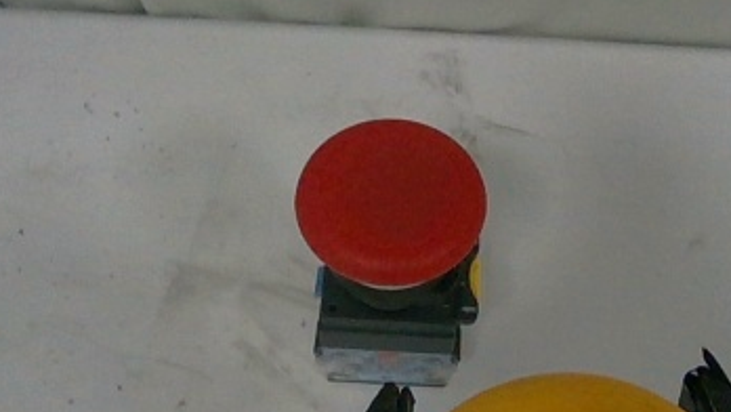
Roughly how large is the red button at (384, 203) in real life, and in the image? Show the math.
Physical size ≈ 3.7 cm
Edge pixels: (297, 203), (486, 203)
Size in the image = 486 - 297 = 189 px
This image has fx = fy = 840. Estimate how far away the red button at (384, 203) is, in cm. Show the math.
Distance from the camera = focal length * physical size / size in the image = 840 * 3.7 / 189 = 16.4 cm
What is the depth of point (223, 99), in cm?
26.3
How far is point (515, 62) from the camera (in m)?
0.277
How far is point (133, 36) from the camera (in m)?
0.273
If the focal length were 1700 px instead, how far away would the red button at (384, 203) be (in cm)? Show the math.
Distance from the camera = focal length * physical size / size in the image = 1700 * 3.7 / 189 = 33.3 cm
